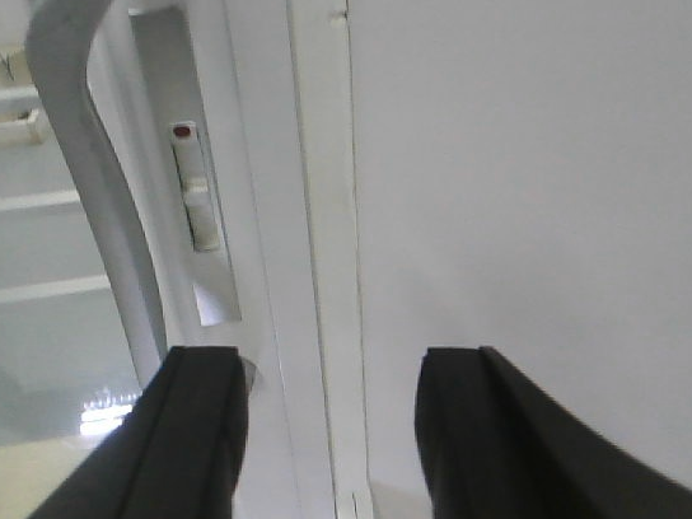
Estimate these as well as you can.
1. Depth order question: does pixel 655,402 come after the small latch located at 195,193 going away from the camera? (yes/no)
yes
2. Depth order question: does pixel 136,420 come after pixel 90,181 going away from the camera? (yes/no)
no
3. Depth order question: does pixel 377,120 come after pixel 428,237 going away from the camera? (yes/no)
no
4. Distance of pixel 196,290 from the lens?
38.4 cm
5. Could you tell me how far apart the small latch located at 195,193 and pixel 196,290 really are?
6.9 cm
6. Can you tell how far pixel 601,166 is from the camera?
39.3 cm
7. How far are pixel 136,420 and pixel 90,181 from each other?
21.8 cm
